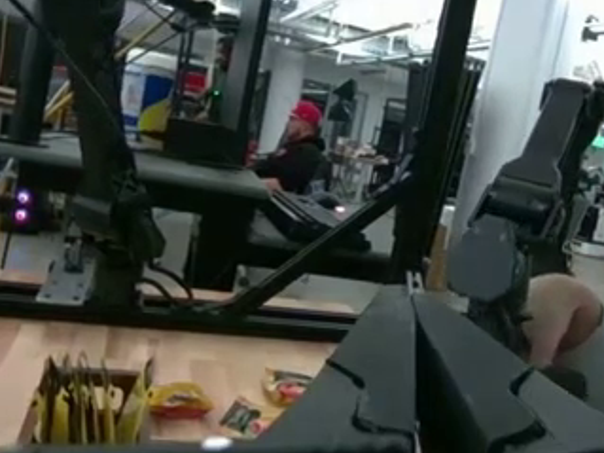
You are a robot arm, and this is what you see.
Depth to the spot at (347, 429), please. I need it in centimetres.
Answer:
approximately 6.1 cm
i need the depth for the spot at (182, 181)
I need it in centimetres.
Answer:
approximately 98.0 cm
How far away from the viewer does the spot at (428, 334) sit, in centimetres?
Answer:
approximately 8.5 cm
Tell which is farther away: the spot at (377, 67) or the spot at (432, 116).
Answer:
the spot at (377, 67)
